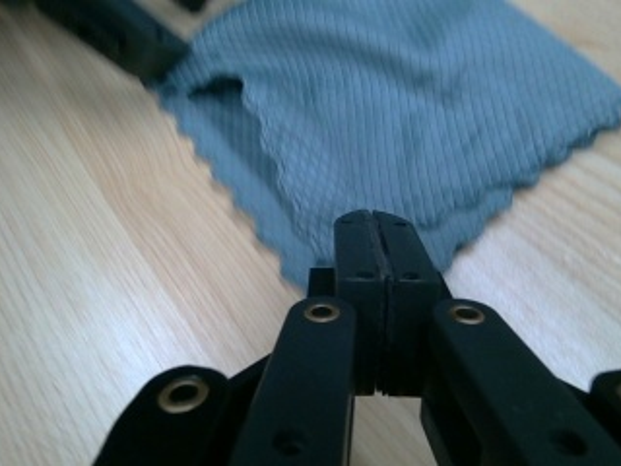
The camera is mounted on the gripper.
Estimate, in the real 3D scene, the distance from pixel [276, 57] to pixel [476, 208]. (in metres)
0.089
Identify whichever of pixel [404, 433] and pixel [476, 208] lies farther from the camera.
pixel [476, 208]
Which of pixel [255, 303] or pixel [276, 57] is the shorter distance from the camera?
pixel [255, 303]
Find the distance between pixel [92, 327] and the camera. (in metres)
0.124
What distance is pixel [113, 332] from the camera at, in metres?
0.122
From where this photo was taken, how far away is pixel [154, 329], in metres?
0.122
